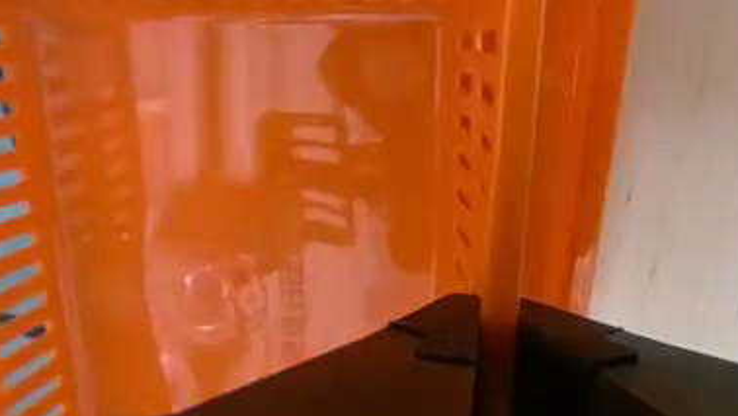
depth to the point at (662, 319): 16 centimeters
depth to the point at (658, 36): 14 centimeters
depth to the point at (729, 405): 5 centimeters
depth to the point at (656, 377): 6 centimeters
depth to the point at (539, 331): 8 centimeters
